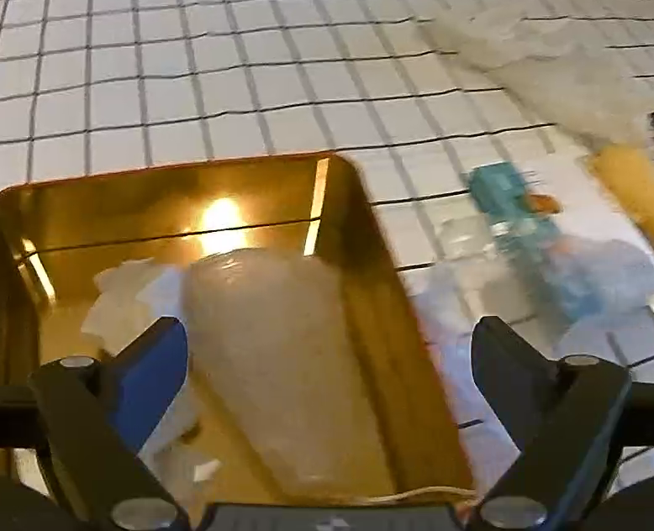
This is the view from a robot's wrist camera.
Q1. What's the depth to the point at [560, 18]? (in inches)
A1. Somewhere near 20.9 inches.

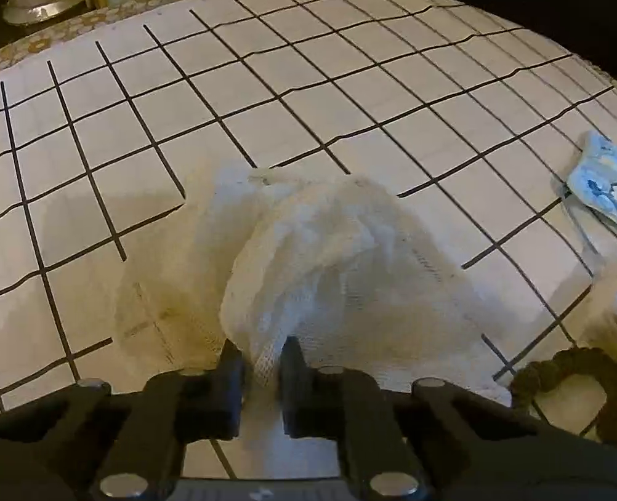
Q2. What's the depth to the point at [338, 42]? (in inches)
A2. Somewhere near 11.5 inches.

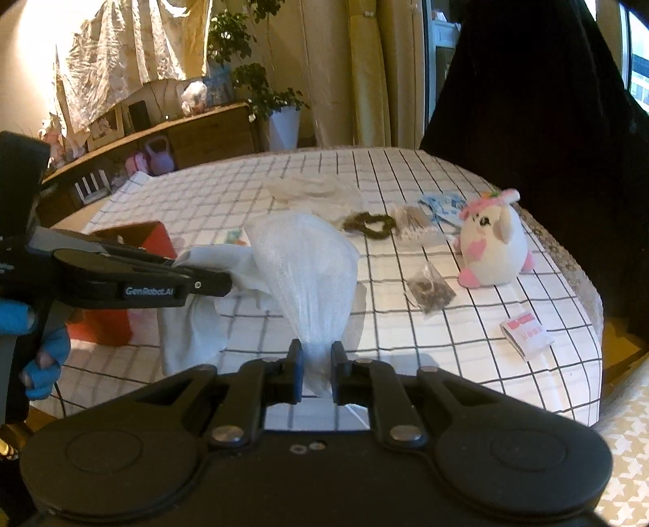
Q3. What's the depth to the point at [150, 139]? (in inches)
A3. Somewhere near 60.2 inches.

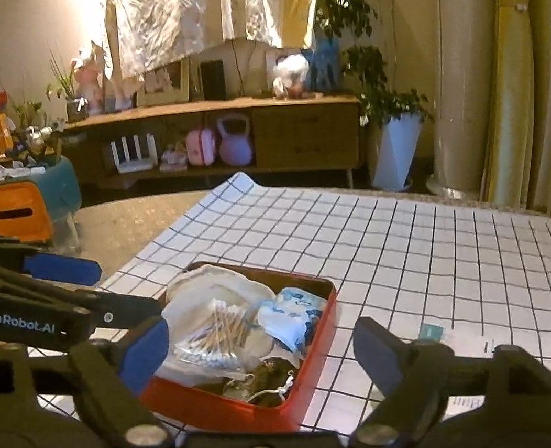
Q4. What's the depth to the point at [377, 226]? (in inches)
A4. Somewhere near 25.3 inches.

